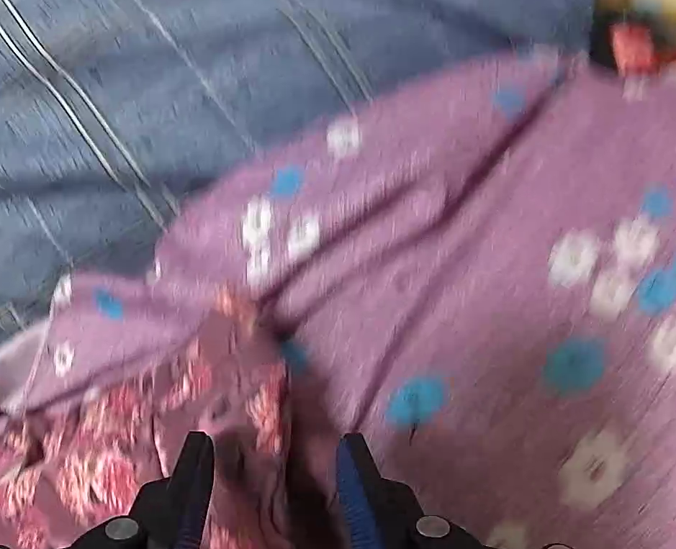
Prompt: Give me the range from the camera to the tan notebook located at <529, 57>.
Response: This image doesn't seem to have a tan notebook in it.

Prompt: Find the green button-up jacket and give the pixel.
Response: I'd need a view that shows the green button-up jacket, and this one doesn't.

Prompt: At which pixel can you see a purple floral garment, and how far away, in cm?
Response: <511, 340>, 15.4cm

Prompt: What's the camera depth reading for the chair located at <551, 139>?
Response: I can't tell, because I don't see any chair.

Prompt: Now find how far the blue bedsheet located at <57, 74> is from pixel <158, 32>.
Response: approximately 7.5cm

